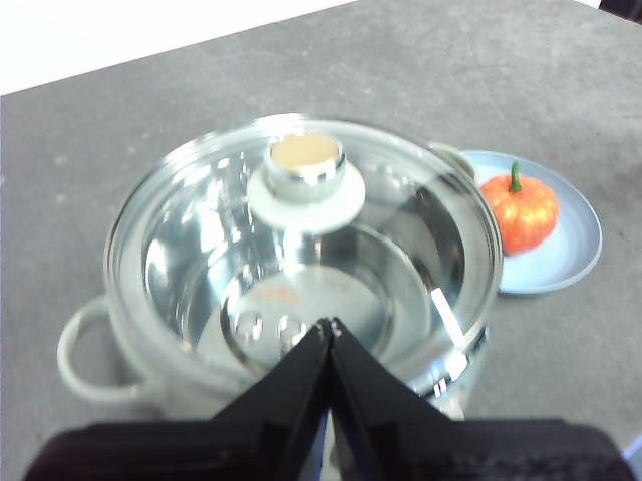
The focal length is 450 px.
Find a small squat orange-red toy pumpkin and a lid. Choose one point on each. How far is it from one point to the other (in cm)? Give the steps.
Small squat orange-red toy pumpkin: pixel (525, 205), depth ≈ 42.4 cm
Lid: pixel (279, 222), depth ≈ 25.4 cm
Difference in the image plane ≈ 21.1 cm
Depth difference = 42.4 − 25.4 = 17.0 cm
Straight-line distance = √(difference in the image plane² + depth difference²) = √(21.1² + 17.0²) = 27.1 cm
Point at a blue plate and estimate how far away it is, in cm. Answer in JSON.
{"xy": [567, 256], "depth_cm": 45.2}
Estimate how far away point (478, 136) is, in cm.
59.8
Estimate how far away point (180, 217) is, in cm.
32.9
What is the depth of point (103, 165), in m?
0.548
